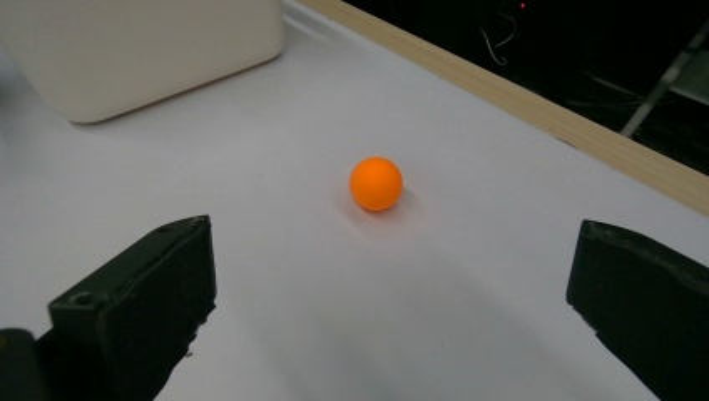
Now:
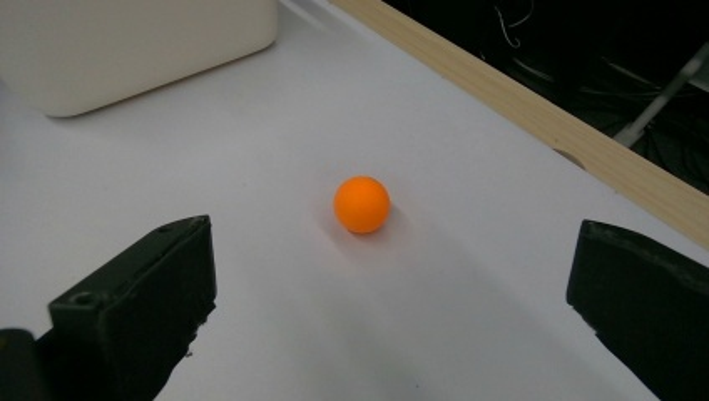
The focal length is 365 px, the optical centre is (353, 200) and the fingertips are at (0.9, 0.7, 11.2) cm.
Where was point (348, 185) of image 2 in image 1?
[363, 166]
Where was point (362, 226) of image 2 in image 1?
[377, 204]
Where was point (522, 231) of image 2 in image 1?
[530, 209]
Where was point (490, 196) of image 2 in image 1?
[497, 177]
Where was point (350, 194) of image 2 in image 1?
[365, 174]
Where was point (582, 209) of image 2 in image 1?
[584, 187]
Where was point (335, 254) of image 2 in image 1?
[352, 232]
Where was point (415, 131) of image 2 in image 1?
[419, 123]
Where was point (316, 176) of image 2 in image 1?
[329, 165]
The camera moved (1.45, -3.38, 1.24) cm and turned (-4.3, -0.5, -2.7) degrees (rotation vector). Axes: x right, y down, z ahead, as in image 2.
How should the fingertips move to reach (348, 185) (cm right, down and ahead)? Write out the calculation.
Match in image 1: (363, 166)
Lens distortion: small
Without the rotation = (363, 166) rotated by (4.3, 0.5, 2.7) degrees = (369, 139)
Disparity in y = 139 - 185 = -46 px
Pixels from centre = 139 - 200 = -61 px
Depth = (focal length * move down - pixels from centre * move ahead) / disparity = (365 * (-3.38) - (-61) * 1.24) / (-46) = (-1233.7 - (-75.64)) / (-46) = -1158.06 / (-46) = 25.2 cm
Right of the camera = (x - centre x) * depth / focal length = (348 - 353) * 25.2 / 365 = -0.3 cm
Down from the camera = (y - centre y) * depth / focal length = (185 - 200) * 25.2 / 365 = -1.0 cm
From the fingertips = (right, down, depth) - fingertips = (-0.3, -1.0, 25.2) - (0.9, 0.7, 11.2) = (-1.2, -1.7, 14.0) cm
Between the fingers? no
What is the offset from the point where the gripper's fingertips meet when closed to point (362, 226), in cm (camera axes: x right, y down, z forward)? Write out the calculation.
Match in image 1: (377, 204)
Lens distortion: small
Without the rotation = (377, 204) rotated by (4.3, 0.5, 2.7) degrees = (381, 178)
Disparity in y = 178 - 226 = -48 px
Pixels from centre = 178 - 200 = -22 px
Depth = (focal length * move down - pixels from centre * move ahead) / disparity = (365 * (-3.38) - (-22) * 1.24) / (-48) = (-1233.7 - (-27.28)) / (-48) = -1206.42 / (-48) = 25.1 cm
Right of the camera = (x - centre x) * depth / focal length = (362 - 353) * 25.1 / 365 = 0.6 cm
Down from the camera = (y - centre y) * depth / focal length = (226 - 200) * 25.1 / 365 = 1.8 cm
From the fingertips = (right, down, depth) - fingertips = (0.6, 1.8, 25.1) - (0.9, 0.7, 11.2) = (-0.3, 1.1, 13.9) cm
Between the fingers? no
